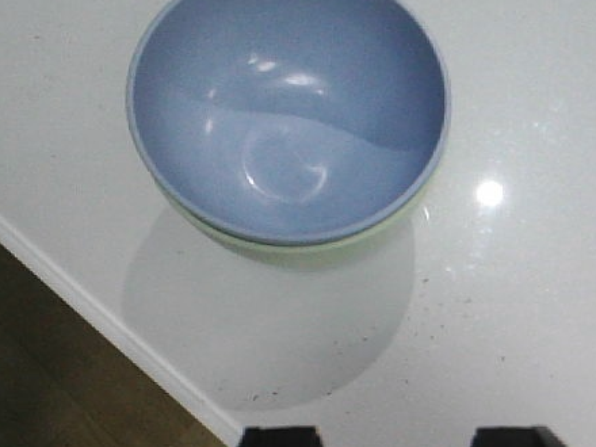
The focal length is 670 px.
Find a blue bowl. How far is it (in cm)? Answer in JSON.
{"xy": [287, 110], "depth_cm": 34.2}
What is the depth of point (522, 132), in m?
0.369
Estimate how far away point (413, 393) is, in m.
0.309
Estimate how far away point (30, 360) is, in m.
1.040
